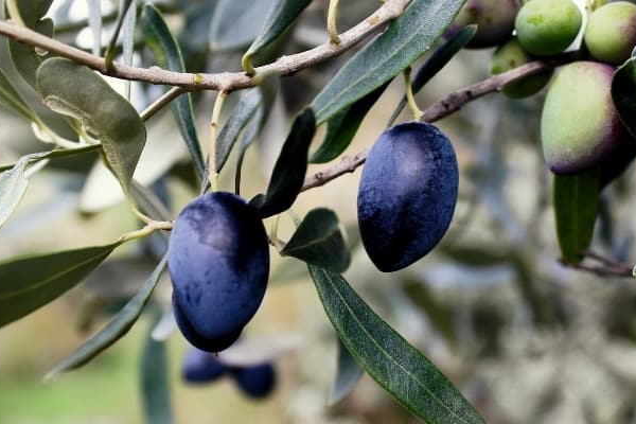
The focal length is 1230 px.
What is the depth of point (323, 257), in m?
0.183
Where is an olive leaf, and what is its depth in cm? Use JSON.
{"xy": [95, 112], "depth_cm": 19.7}
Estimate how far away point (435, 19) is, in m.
0.206
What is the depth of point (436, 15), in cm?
20.6
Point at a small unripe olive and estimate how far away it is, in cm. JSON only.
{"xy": [580, 118], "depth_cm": 21.1}
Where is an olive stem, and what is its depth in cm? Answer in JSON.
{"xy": [215, 140], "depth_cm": 20.6}
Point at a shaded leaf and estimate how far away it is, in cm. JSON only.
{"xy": [174, 64], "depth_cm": 23.3}
